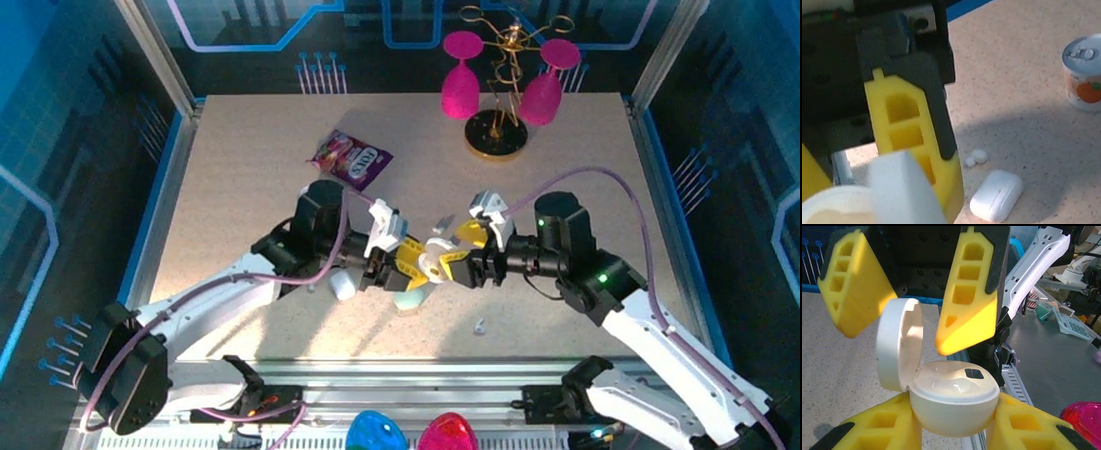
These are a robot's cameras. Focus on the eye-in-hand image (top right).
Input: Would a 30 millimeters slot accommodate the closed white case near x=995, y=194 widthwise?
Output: No
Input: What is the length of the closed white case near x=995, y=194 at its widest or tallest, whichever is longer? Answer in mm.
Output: Roughly 58 millimeters
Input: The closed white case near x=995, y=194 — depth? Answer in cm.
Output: Roughly 39.4 centimeters
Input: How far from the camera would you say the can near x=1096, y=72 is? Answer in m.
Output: Roughly 0.418 meters
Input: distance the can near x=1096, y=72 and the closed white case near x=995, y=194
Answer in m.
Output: Roughly 0.176 meters
